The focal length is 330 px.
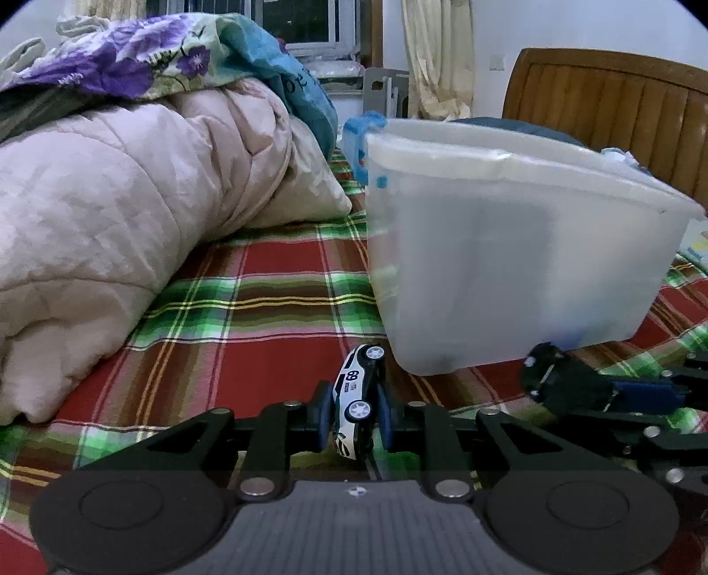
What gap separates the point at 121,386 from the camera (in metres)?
0.177

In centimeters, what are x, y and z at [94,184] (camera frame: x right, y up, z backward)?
(-18.6, 9.2, -16.8)

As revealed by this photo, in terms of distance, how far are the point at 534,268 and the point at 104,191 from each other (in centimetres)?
28.4

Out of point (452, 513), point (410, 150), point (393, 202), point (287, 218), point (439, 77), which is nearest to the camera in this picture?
point (452, 513)

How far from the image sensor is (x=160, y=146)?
8.82 inches

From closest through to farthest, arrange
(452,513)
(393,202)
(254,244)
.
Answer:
(452,513), (393,202), (254,244)

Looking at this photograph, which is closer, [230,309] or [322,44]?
[230,309]

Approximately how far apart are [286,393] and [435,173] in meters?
0.140

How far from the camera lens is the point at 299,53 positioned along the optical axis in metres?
1.834

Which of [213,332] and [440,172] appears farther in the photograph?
[213,332]

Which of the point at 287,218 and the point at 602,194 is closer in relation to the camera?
the point at 602,194

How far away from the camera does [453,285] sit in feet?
0.527

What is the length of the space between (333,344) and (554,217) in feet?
0.512

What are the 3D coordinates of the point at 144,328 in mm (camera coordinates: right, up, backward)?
(-168, -12, -227)

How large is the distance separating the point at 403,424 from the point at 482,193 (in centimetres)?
9.7

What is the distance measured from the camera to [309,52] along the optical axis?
1847mm

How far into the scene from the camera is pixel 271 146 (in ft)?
1.039

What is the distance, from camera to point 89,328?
0.181 metres

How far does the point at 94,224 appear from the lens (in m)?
0.169

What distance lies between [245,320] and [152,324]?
3.19 inches

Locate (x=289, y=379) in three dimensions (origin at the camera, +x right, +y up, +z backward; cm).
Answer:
(-3.9, -4.0, -19.4)

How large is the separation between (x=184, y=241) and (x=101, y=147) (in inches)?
4.67

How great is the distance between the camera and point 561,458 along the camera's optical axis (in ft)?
0.199
